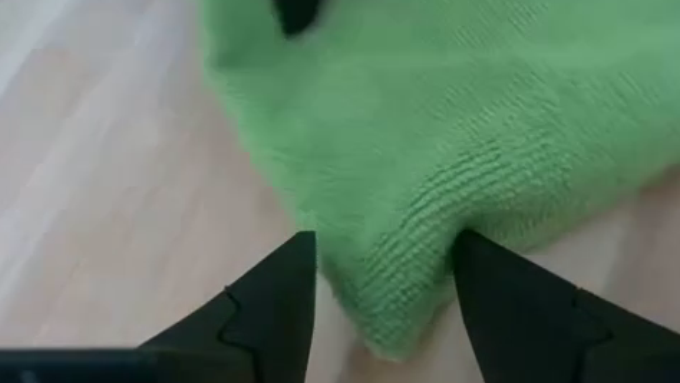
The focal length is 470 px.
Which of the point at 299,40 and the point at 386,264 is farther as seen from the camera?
the point at 299,40

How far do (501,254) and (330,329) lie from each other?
0.052m

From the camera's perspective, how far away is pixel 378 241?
106mm

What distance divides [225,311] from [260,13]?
0.102m

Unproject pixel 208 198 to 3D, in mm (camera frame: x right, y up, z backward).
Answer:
(-41, -2, -147)

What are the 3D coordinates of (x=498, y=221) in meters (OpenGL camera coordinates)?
(0.036, -0.007, -0.106)

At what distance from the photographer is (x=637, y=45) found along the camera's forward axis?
0.112 metres

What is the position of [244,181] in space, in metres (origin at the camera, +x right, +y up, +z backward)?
(-0.030, 0.003, -0.146)

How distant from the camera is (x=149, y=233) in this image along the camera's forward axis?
0.149 metres

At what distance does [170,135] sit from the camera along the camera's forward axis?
0.528 feet

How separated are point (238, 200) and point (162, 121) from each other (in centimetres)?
4.7

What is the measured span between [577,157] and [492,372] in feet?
0.168

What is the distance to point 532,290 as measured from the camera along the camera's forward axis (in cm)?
7.4

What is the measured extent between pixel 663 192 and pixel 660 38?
0.038 m

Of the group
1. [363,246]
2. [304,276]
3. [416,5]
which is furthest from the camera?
[416,5]

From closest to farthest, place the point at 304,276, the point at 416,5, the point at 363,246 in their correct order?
the point at 304,276 < the point at 363,246 < the point at 416,5

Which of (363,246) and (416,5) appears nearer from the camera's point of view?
(363,246)

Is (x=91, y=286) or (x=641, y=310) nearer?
(x=641, y=310)

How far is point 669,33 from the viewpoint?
0.111 metres

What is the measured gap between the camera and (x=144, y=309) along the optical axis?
0.140 m

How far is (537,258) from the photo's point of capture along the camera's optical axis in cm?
11.3

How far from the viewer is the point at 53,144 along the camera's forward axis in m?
0.176

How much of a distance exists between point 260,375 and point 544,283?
48 mm
